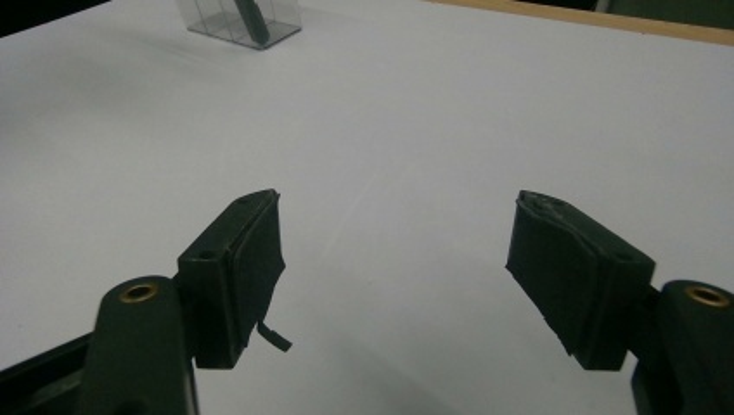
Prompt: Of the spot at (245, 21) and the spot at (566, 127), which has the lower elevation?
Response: The spot at (566, 127).

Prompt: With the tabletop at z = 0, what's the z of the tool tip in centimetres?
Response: 5.9cm.

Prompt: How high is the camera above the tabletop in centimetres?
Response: 14.8cm.

